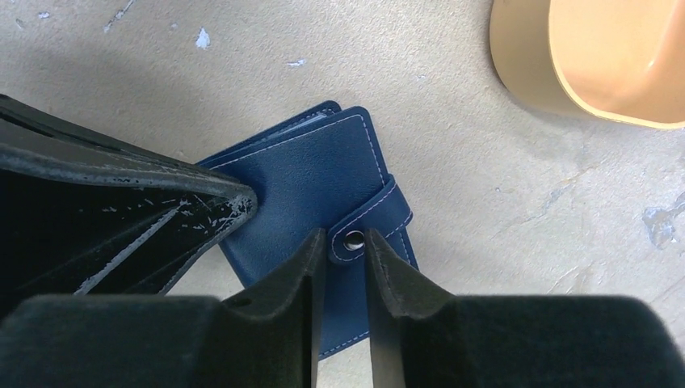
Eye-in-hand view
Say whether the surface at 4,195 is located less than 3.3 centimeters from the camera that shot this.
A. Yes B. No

B.

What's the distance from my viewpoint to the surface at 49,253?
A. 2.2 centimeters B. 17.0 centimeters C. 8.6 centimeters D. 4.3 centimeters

C.

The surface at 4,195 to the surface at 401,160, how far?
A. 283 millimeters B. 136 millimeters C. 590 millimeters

B.

